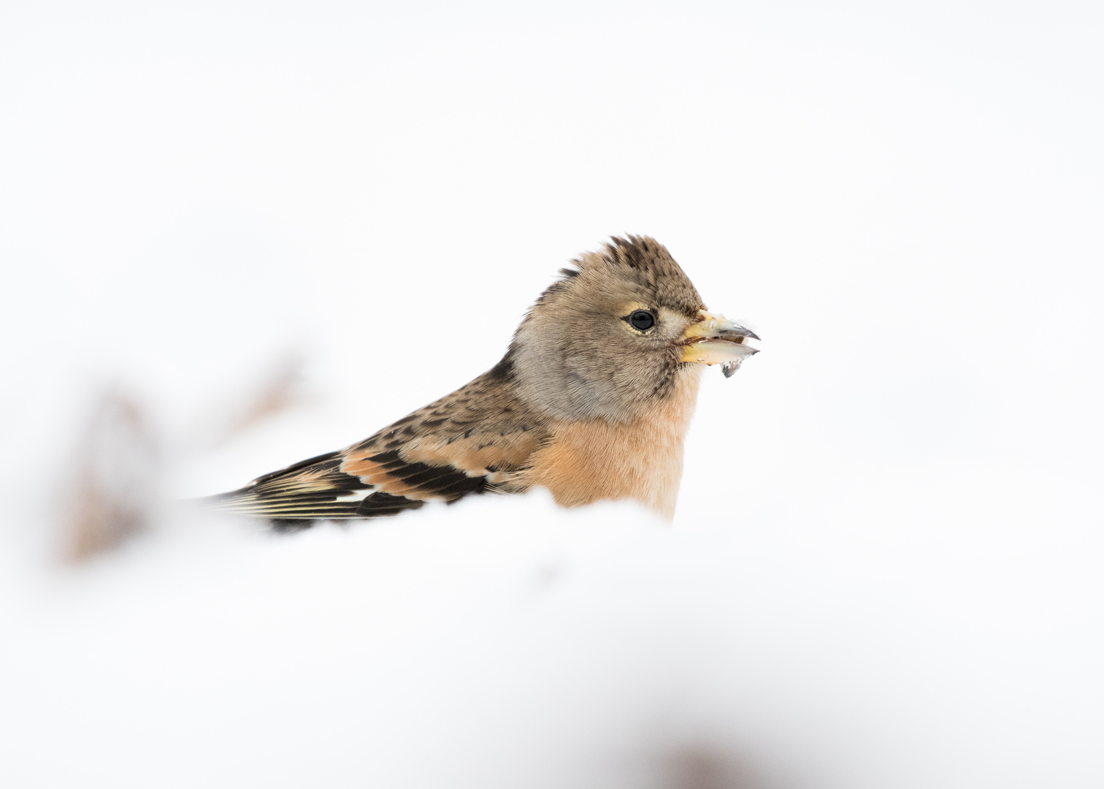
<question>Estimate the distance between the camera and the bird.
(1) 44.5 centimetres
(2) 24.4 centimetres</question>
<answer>(2) 24.4 centimetres</answer>
